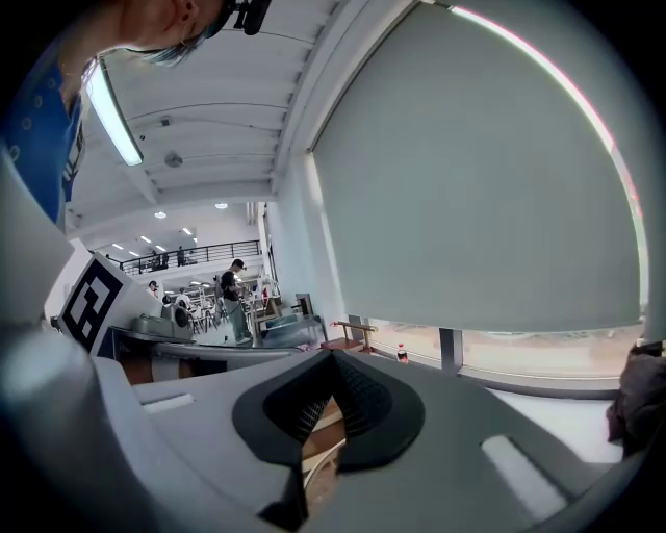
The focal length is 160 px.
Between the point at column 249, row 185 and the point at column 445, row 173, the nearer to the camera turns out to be the point at column 445, row 173.
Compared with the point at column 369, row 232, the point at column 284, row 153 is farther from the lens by 0.68 m.
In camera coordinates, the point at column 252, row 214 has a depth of 4.19 m.
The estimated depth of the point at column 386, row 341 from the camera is 1.28 m.
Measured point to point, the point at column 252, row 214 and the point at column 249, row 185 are 2.17 m apart.
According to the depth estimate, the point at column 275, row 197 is 2.42 m from the camera.
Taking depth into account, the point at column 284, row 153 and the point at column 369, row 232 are 1.64 m apart.
